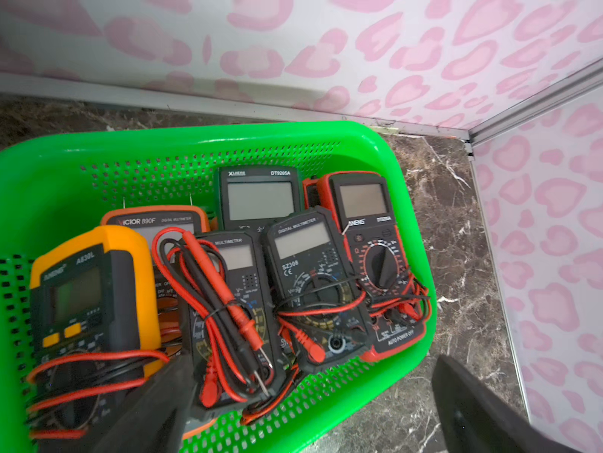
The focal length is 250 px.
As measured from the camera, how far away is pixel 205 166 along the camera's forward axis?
0.782ft

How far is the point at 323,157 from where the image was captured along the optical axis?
0.300 meters

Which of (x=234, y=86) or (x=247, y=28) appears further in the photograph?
(x=234, y=86)

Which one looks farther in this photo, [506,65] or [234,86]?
[506,65]

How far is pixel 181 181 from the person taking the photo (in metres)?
0.243

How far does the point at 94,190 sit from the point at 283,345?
0.195 m

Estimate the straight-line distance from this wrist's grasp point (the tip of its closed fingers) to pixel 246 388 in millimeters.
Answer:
78

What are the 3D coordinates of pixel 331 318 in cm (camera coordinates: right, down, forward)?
(2.4, 6.6, 19.5)

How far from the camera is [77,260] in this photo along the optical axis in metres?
0.160

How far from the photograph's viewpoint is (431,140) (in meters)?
0.493

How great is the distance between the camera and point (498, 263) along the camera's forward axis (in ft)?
1.903

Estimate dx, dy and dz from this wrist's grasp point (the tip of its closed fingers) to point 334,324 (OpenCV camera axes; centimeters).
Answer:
(2.1, 2.1, 10.0)

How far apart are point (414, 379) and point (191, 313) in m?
0.366

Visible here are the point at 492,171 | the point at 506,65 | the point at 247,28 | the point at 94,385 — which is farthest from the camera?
the point at 492,171

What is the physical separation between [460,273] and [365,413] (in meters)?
0.290

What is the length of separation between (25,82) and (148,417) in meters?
0.348

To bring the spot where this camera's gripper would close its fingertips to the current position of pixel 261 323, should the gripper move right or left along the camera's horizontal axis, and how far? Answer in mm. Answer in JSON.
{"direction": "left", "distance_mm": 33}

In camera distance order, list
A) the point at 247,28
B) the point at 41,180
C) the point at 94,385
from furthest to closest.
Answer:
the point at 247,28, the point at 41,180, the point at 94,385

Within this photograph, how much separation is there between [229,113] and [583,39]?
48.8 cm

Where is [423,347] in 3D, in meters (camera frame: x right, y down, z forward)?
(0.135, 0.126, 0.275)

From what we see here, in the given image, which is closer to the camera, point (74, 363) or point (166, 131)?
point (74, 363)

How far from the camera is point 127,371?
0.140 metres

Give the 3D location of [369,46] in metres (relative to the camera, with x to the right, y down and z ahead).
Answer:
(0.078, -0.191, 0.284)

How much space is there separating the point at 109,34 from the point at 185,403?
0.288 m

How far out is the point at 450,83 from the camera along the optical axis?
37.0cm

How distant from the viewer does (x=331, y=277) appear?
204 millimetres

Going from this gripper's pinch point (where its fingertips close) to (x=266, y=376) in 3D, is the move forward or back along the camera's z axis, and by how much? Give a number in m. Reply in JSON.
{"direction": "forward", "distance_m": 0.074}
